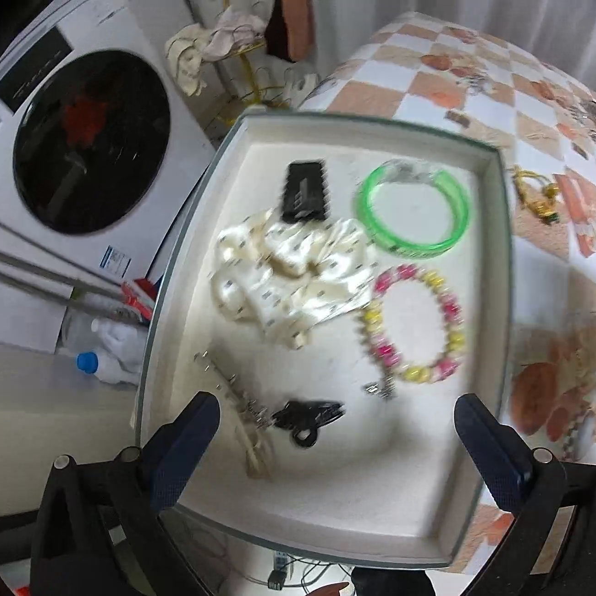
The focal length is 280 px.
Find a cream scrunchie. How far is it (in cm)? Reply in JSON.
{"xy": [287, 274], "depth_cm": 16.1}
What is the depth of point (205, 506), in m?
0.139
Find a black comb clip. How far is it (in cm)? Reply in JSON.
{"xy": [304, 190], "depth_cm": 17.9}
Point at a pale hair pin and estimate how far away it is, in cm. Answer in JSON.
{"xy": [241, 407], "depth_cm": 16.2}
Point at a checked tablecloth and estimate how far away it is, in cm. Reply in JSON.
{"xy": [562, 220], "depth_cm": 18.6}
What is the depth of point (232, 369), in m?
0.173
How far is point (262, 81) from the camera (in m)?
0.788
